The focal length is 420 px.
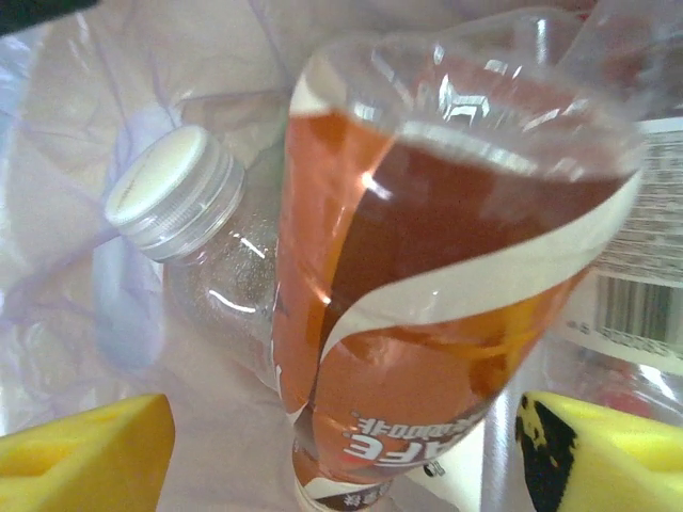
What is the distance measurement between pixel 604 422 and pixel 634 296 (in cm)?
2.6

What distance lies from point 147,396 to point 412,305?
59 millimetres

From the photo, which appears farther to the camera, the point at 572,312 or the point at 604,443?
the point at 572,312

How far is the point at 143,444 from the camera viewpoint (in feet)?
0.267

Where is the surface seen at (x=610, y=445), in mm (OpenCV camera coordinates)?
(43, 30, 66)

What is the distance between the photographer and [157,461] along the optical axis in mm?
87

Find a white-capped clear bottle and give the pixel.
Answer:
[176, 197]

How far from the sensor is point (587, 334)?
0.092 metres

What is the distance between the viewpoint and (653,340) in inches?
3.20

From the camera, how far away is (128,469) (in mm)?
76

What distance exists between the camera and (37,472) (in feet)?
0.233

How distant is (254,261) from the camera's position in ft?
0.496

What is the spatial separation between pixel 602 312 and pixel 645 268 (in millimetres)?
13

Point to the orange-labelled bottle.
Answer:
(427, 320)

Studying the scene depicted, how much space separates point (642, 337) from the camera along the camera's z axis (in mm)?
83

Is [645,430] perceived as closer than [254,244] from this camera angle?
Yes

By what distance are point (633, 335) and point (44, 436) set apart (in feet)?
0.367

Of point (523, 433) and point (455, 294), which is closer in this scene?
point (455, 294)

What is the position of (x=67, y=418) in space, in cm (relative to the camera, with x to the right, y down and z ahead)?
(-5.1, 3.0, 7.8)
